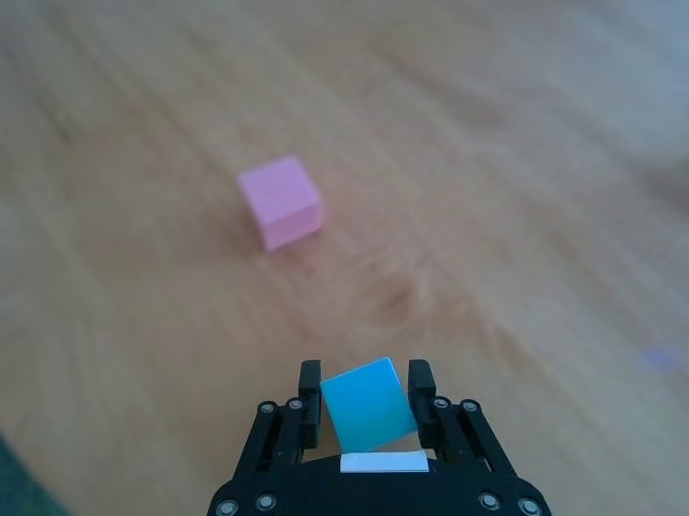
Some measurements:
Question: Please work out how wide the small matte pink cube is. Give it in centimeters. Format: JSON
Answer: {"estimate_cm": 3.2}

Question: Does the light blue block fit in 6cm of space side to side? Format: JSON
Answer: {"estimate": true}

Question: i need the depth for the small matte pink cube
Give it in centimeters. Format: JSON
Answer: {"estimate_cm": 20.3}

